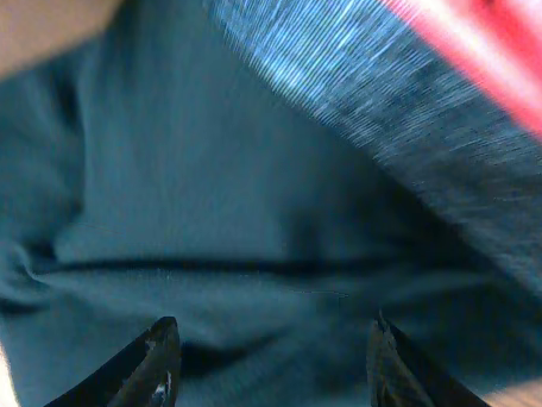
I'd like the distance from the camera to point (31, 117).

Maybe 19.6cm.

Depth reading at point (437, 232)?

I'd say 15.0cm.

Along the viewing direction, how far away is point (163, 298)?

Point (163, 298) sits about 18.5cm away.

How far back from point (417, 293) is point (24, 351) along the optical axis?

by 6.0cm

